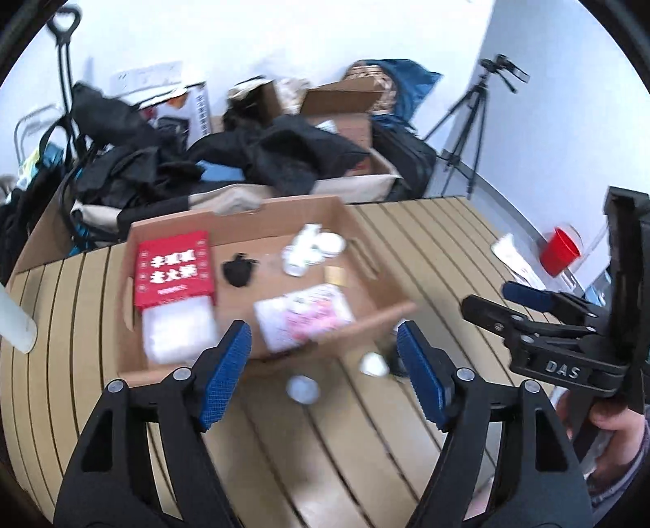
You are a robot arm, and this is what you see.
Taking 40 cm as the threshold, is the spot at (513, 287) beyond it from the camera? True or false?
False.
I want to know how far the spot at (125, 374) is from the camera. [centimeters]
About 15.0 cm from the camera.
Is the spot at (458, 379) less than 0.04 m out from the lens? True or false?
False.
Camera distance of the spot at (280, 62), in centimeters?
Roughly 61.1 cm from the viewpoint.
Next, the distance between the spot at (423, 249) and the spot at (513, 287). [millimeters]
It comes to 261 mm.
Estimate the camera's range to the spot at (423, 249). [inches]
About 17.3 in from the camera.
